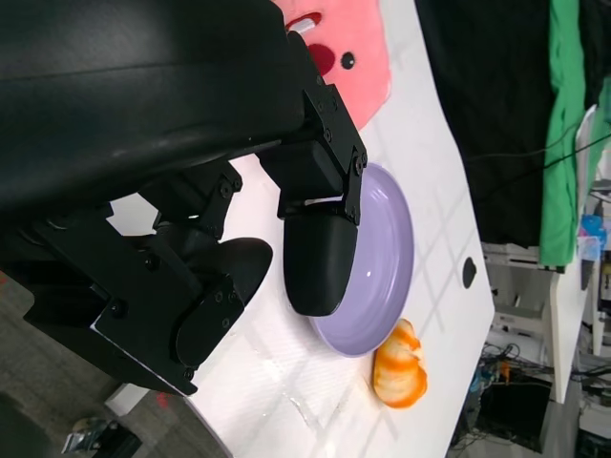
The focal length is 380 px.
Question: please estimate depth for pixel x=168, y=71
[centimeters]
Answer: about 6 cm

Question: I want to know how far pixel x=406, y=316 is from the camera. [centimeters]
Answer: about 52 cm

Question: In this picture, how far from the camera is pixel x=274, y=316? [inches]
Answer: about 13 in

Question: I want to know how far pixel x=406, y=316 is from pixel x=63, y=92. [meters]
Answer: about 0.52 m

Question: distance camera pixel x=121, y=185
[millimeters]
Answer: about 64 mm

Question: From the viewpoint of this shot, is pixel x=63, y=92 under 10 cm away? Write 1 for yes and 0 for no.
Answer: 1

